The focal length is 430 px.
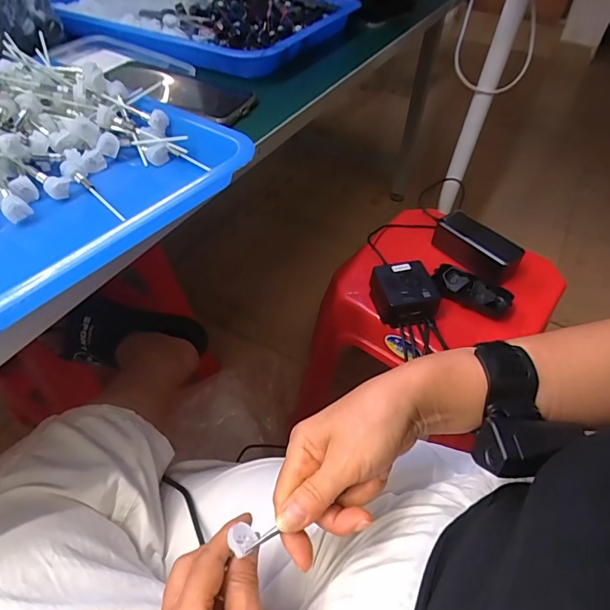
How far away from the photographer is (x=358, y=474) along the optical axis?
27.3cm

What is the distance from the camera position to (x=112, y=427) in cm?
39.8

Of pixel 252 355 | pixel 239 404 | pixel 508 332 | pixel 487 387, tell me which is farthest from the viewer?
pixel 252 355

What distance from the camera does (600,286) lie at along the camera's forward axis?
1.478 m

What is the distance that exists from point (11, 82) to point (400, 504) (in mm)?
468

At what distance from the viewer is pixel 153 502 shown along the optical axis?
371 millimetres

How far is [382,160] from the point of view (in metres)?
1.371

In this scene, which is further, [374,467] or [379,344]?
[379,344]

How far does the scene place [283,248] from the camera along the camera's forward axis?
120.4cm

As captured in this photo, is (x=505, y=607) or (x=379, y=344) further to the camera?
(x=379, y=344)

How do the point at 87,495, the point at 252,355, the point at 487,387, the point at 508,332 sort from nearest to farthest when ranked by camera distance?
the point at 487,387
the point at 87,495
the point at 508,332
the point at 252,355

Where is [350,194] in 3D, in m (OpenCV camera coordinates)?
(0.153, -0.370, 1.452)

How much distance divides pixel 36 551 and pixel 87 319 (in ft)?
1.222

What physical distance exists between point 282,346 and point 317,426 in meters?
0.832

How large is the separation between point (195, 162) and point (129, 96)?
3.73 inches

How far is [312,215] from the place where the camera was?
1.534 m

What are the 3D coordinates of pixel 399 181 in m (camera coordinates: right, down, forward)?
(0.323, -0.421, 1.476)

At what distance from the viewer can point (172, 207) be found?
30.3 centimetres

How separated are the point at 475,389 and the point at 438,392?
1.05 inches

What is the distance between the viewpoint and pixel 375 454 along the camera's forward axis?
10.82 inches

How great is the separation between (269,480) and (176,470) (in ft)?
0.357

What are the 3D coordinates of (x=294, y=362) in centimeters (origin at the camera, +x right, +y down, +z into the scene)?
(-2.5, 14.3, 107.8)
